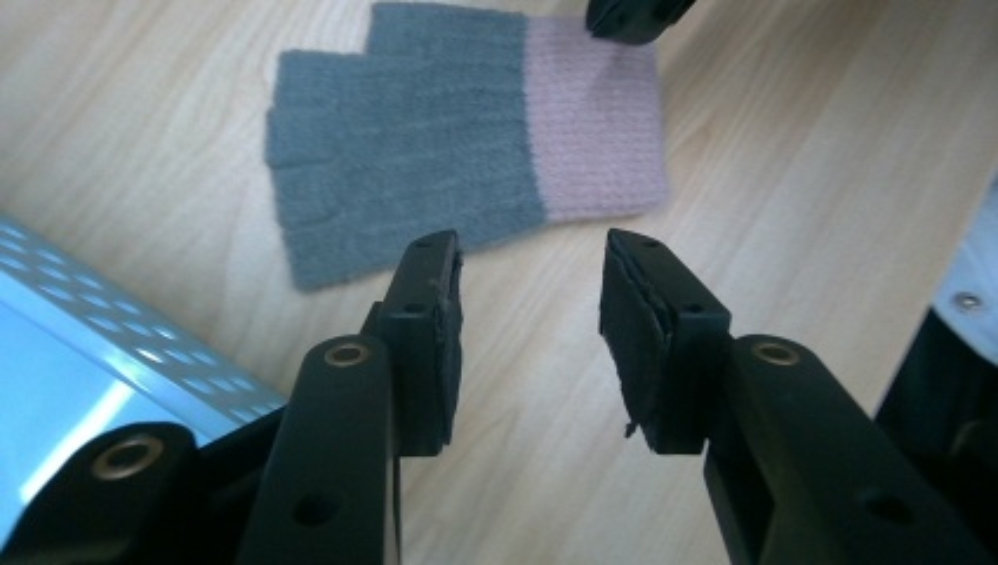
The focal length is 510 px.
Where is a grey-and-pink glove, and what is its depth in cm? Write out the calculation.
Location: (460, 135)
Edges: (269, 165), (653, 73)
Size in the image = sqrt((653 - 269)^2 + (165 - 73)^2) = 395 px
Real size ≈ 16.4 cm
Depth = focal length * real size / size in the image = 510 * 16.4 / 395 = 21.2 cm
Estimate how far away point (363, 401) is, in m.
0.07
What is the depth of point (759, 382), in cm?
6.8
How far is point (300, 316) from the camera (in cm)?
19.1
